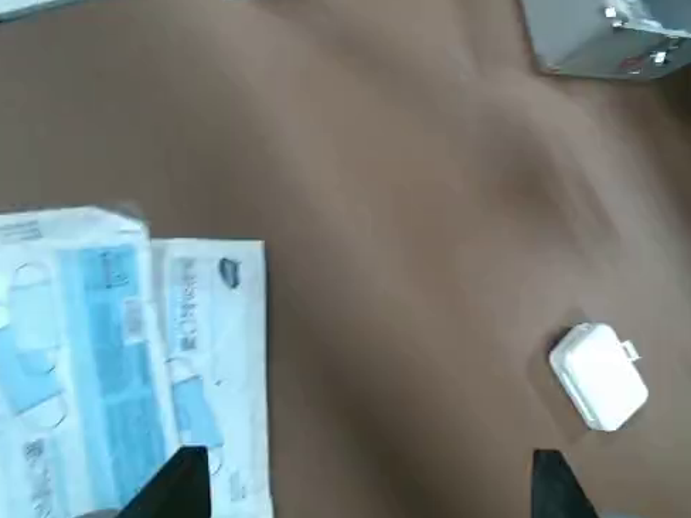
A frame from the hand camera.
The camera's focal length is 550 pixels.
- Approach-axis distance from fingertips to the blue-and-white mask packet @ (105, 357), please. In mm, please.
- 217 millimetres in the pointing direction.
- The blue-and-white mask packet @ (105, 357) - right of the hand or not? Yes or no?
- No
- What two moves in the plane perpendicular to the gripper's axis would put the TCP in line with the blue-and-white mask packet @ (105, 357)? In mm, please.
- Shift 202 millimetres left and 32 millimetres down.
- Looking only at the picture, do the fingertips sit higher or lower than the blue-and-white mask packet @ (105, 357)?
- In the picture, the fingertips appear lower than the blue-and-white mask packet @ (105, 357).
